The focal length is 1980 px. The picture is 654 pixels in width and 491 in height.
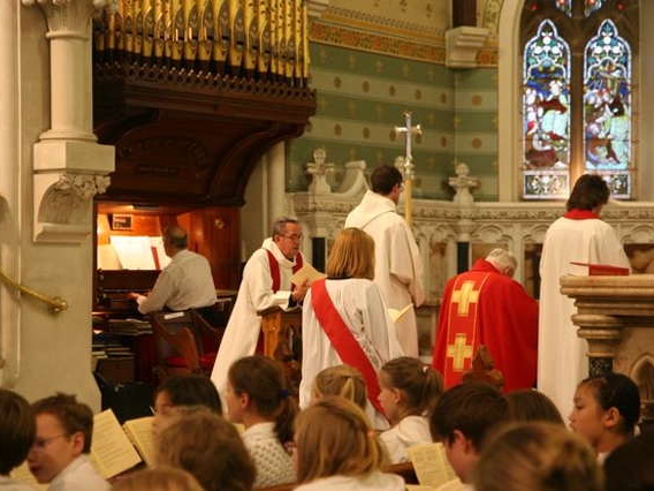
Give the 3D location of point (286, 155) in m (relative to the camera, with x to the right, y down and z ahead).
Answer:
(-0.39, -0.86, 18.85)

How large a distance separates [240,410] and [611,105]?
1557 centimetres

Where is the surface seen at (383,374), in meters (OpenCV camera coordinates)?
(0.24, 0.55, 8.50)

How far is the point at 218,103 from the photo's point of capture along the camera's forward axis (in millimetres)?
16275

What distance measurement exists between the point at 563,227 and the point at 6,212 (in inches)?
147

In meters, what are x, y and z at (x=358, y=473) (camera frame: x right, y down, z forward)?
(0.08, 0.61, 5.32)

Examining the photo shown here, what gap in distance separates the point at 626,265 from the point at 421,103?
8661 millimetres

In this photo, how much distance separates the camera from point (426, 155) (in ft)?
68.5

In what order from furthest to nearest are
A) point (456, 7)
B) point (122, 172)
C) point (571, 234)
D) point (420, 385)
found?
point (456, 7) → point (122, 172) → point (571, 234) → point (420, 385)

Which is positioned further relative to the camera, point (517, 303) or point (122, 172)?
point (122, 172)

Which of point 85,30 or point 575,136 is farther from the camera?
point 575,136

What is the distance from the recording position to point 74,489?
239 inches

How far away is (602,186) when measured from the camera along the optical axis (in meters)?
12.5

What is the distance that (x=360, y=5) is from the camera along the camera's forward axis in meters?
20.0

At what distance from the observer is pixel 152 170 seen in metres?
17.5

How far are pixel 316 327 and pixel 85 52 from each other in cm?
379

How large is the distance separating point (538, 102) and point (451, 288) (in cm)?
847

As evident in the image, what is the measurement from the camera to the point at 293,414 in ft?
23.8

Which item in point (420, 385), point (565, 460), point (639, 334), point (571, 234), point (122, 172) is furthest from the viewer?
point (122, 172)

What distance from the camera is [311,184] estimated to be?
18763 mm

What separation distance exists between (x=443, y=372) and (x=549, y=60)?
8.78m

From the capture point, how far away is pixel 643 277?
9.84 metres
